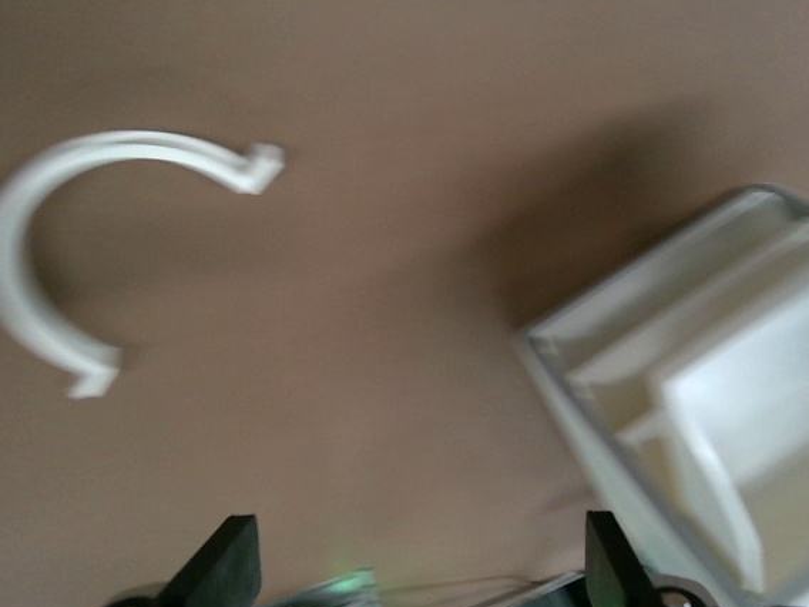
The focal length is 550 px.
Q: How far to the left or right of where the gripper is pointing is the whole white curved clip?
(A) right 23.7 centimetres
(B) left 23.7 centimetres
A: (B)
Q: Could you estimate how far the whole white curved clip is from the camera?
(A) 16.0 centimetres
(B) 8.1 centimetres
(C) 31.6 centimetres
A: (C)
